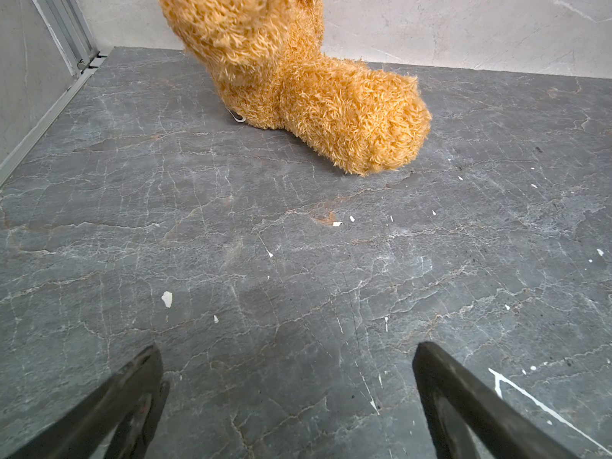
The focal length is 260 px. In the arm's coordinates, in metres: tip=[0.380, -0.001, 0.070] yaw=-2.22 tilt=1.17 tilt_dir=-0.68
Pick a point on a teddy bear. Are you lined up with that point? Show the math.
Teddy bear: pixel (356, 110)
Spot straight below the gripper: (284, 390)
Gap right in the image ≈ 0.042 m
Gap up in the image ≈ 0.138 m
Image right, in the arm's axes = (cos(yaw), sin(yaw)) = (cos(-2.22), sin(-2.22)) = (-0.605, -0.797)
Image up, in the arm's axes = (-sin(yaw), cos(yaw)) = (0.797, -0.605)
Move = gap right · image right + gap up · image up = 0.042 · (-0.605, -0.797) + 0.138 · (0.797, -0.605) = (0.085, -0.117) m
Goal = tip + move = (0.380, -0.001) + (0.085, -0.117) = (0.465, -0.118) m
Distance to move = √(0.085² + (-0.117)²) = 0.145 m
Lined up (within 0.02 m)? 0.145 ≥ 0.02, so no
